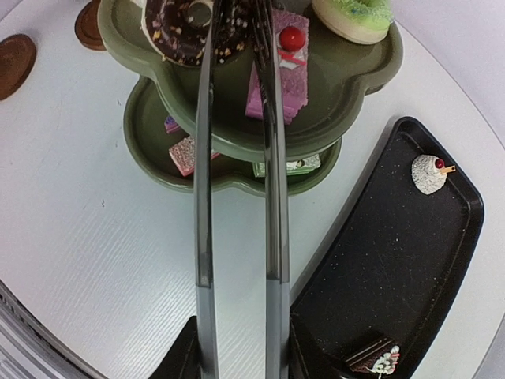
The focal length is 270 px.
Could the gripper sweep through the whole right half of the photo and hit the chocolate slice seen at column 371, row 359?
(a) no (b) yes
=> (b)
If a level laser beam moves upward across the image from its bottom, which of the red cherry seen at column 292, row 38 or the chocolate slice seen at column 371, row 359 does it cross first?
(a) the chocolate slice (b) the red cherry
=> (a)
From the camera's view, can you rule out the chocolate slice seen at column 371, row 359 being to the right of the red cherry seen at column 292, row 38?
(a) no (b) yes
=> (a)
